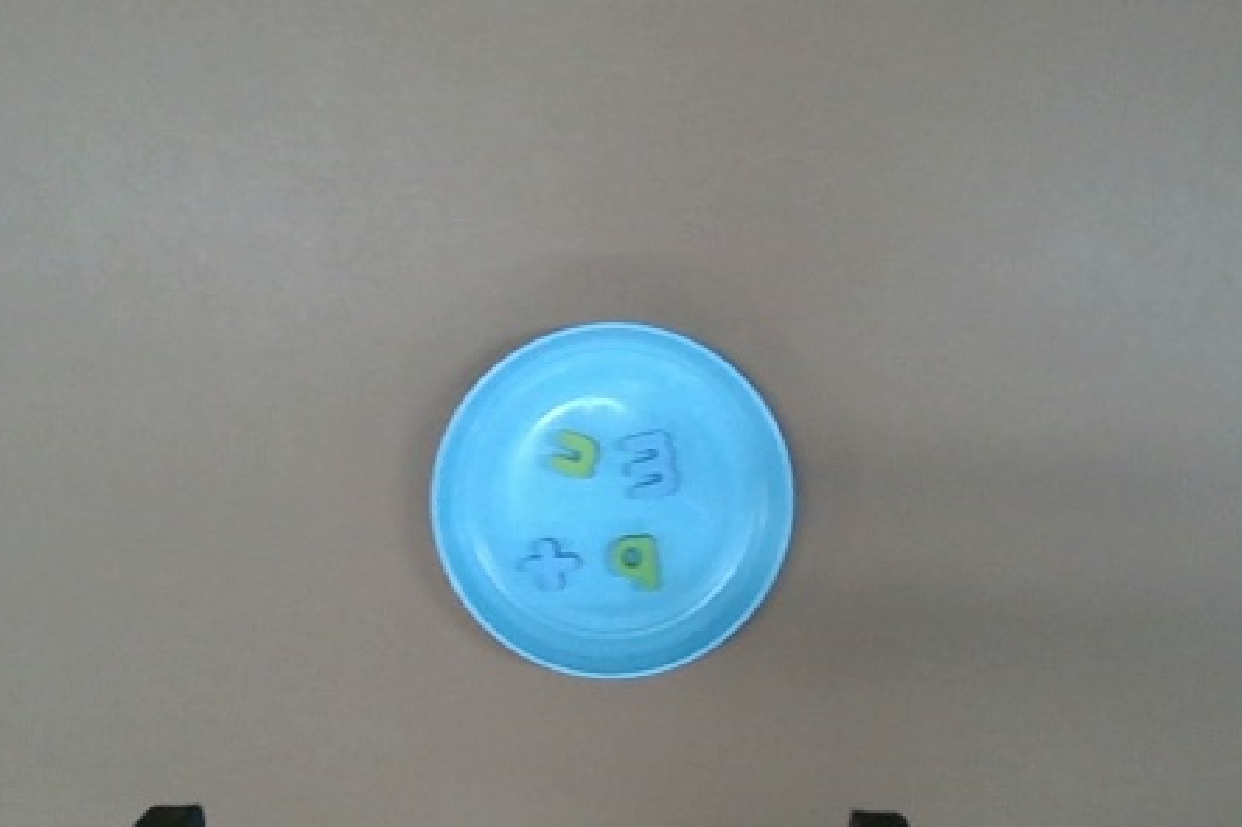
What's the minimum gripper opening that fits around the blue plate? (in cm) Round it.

20

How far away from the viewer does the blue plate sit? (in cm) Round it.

63

